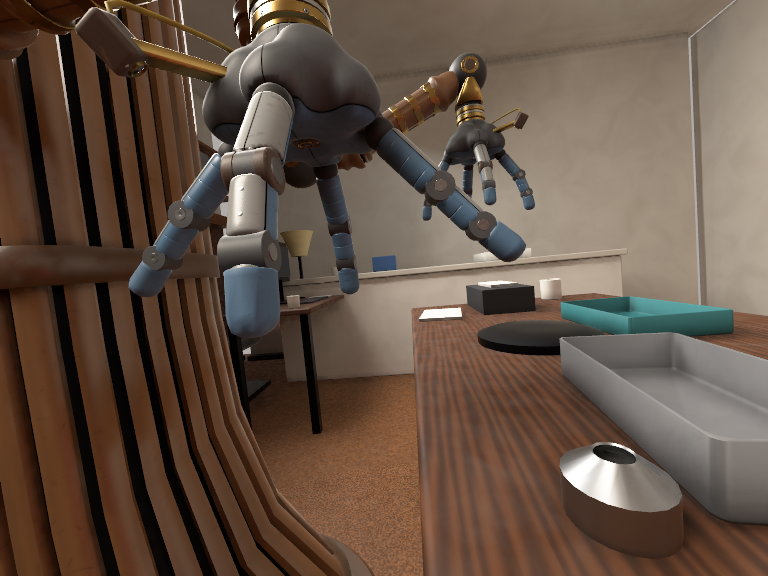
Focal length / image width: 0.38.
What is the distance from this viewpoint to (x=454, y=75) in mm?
647

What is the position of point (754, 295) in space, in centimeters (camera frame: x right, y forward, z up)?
(361.5, 304.8, -7.3)

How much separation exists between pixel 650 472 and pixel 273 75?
34.1 cm

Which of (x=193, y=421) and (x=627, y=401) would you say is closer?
(x=627, y=401)

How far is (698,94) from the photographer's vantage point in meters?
3.427

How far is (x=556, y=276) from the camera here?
2.649 meters

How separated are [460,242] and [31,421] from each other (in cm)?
360.1

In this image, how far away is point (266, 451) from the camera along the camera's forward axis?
1765 millimetres

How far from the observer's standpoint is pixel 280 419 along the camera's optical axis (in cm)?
215.5

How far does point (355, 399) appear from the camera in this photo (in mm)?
2376

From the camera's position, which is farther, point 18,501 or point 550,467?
point 18,501

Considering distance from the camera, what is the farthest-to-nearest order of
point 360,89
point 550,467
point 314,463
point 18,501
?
point 314,463
point 18,501
point 550,467
point 360,89

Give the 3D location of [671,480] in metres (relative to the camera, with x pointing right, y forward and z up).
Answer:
(0.194, 0.211, -0.130)

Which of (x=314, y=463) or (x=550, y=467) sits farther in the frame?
(x=314, y=463)

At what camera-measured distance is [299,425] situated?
204.0 cm

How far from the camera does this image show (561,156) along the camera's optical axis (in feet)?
11.502

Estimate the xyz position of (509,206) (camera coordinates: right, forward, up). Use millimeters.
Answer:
(1440, 3584, 935)

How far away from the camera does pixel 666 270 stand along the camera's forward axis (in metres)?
3.490

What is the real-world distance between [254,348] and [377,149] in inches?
163.13

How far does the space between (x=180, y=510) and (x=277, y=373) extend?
292.1 centimetres

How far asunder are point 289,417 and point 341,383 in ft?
2.132

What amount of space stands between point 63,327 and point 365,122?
45.5cm

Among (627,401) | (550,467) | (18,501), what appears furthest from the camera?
(18,501)
